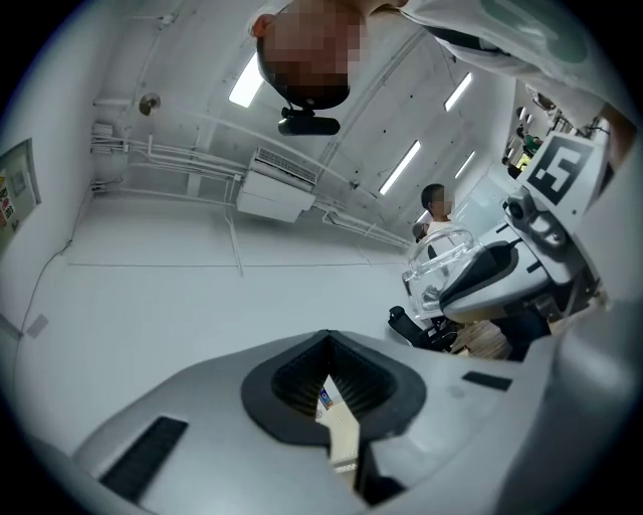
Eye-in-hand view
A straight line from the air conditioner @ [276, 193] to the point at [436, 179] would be 5.43 meters long.
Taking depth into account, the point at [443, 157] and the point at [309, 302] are 5.72 meters apart.
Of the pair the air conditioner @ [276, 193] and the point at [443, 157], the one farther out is the point at [443, 157].
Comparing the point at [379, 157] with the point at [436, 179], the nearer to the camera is the point at [379, 157].
